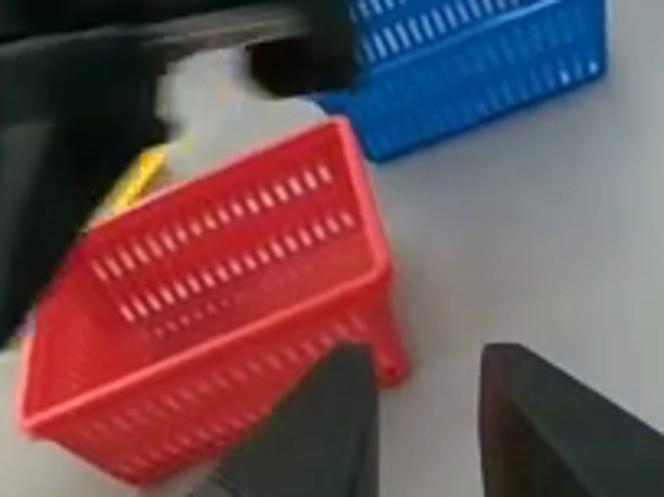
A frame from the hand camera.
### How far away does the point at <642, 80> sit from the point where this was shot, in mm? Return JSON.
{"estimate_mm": 526}

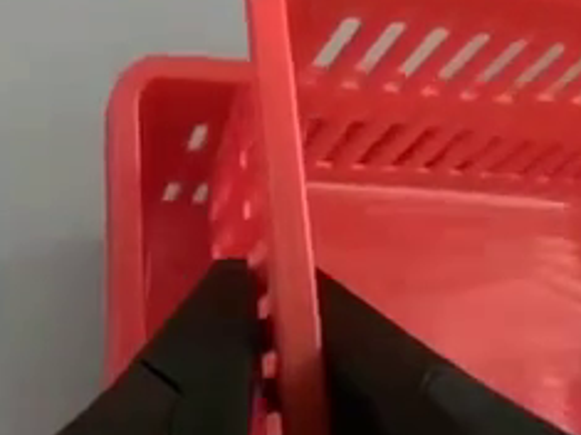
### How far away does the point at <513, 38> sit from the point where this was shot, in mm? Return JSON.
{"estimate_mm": 126}

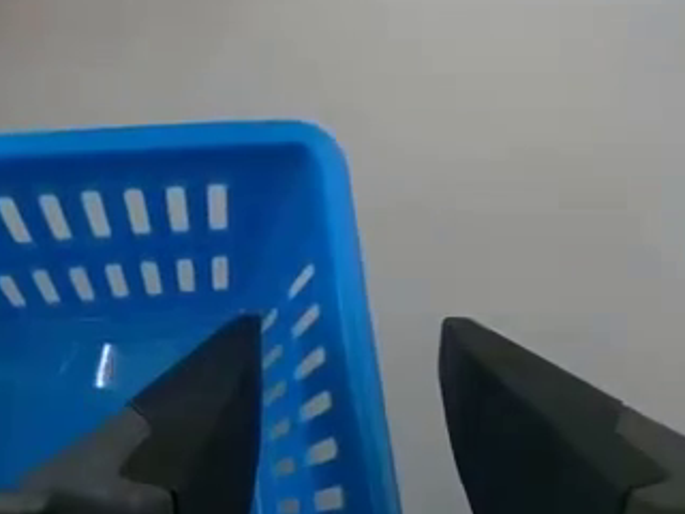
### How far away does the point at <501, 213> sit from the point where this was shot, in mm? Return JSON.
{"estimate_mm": 210}

